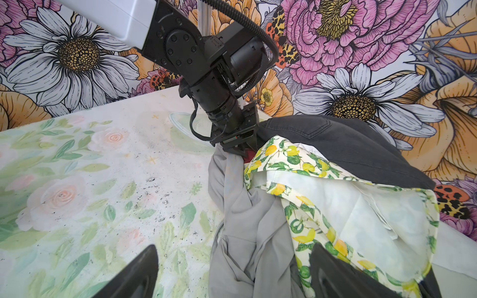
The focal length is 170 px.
Prompt: Facing the same way as the lens, would the lemon-print cloth seen at [375, 224] be off to your left or right?
Response: right

Prompt: Which way must the camera pan, left or right, for the lemon-print cloth seen at [375, 224] to leave the frame without ever passing the middle?
Response: left

